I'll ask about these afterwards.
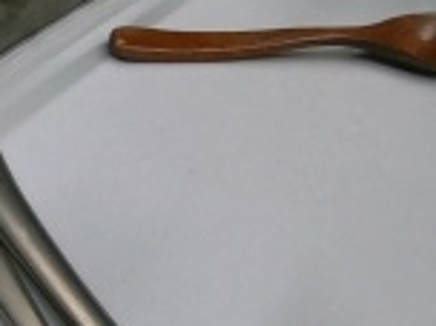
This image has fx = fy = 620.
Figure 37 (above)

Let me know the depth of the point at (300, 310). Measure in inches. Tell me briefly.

Roughly 6.9 inches from the viewpoint.

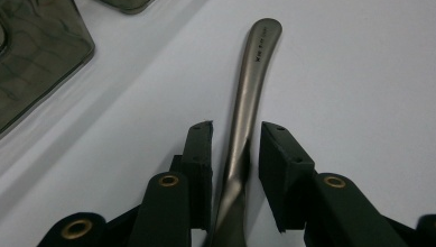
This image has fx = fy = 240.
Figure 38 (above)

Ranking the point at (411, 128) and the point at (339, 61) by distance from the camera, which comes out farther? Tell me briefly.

The point at (339, 61) is deeper.

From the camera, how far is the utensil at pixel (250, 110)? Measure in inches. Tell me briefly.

4.2 inches.

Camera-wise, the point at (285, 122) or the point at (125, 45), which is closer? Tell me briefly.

The point at (285, 122), it seems.

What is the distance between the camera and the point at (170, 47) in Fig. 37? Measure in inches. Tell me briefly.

Roughly 9.9 inches.

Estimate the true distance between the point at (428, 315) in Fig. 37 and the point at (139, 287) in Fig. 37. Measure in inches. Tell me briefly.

About 3.3 inches.

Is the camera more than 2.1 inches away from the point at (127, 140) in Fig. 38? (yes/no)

Yes.

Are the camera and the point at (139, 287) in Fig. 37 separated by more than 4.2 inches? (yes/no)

Yes.

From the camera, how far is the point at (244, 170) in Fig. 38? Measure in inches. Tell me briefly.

It's about 3.6 inches away.

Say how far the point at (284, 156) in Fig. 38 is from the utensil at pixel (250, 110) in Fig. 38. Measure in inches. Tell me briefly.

It's about 1.5 inches.

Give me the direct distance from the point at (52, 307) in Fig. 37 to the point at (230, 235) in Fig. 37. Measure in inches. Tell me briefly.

That's roughly 2.3 inches.

